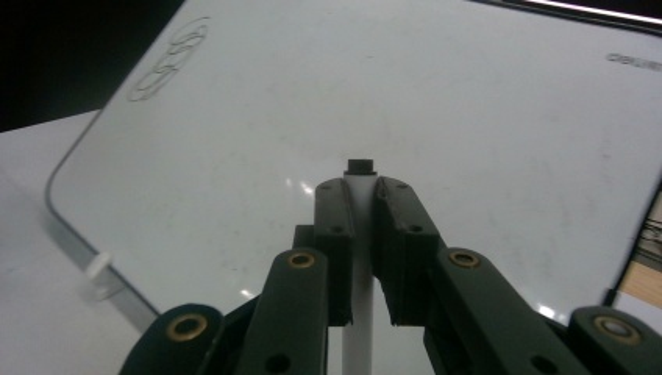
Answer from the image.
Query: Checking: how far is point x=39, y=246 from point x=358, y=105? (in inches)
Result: approx. 11.8 inches
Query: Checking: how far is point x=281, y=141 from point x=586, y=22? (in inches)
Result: approx. 8.3 inches
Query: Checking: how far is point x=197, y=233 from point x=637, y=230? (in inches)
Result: approx. 10.0 inches
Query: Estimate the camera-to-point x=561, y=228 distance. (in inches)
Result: approx. 6.9 inches
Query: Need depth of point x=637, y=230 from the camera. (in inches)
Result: approx. 6.5 inches
